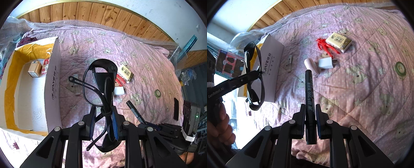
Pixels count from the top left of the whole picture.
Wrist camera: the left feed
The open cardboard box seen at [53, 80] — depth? It's 7.4 inches away.
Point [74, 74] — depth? It's 11.6 inches away.
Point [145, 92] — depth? It's 14.2 inches away.
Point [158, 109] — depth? It's 13.6 inches away.
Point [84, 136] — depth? It's 2.5 inches away.
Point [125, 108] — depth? It's 11.8 inches away.
